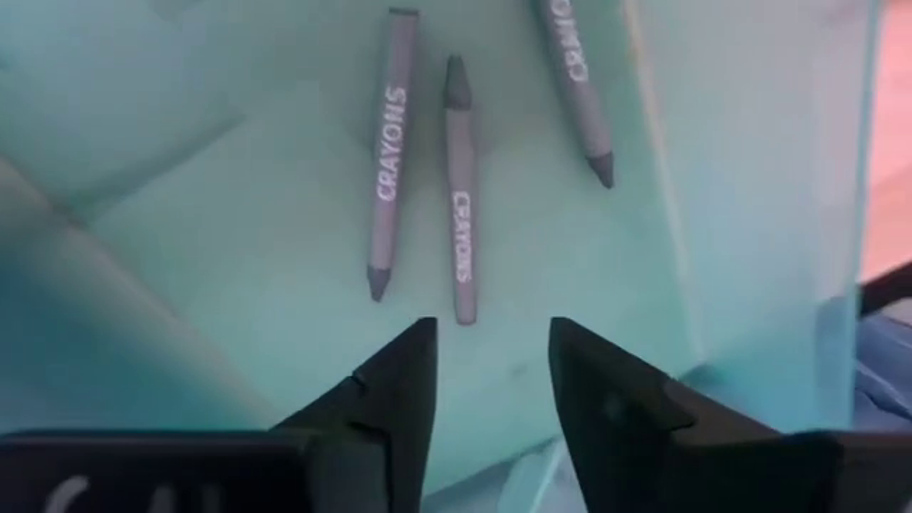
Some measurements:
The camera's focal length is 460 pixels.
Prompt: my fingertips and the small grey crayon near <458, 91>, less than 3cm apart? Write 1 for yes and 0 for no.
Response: 0

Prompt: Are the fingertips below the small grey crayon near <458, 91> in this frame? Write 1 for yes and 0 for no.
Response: 1.

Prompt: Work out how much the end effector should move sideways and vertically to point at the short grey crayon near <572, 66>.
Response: Move 2.3cm right and 6.3cm up to align with the short grey crayon near <572, 66>.

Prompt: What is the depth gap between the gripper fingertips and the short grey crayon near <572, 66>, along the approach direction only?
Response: 4.9cm.

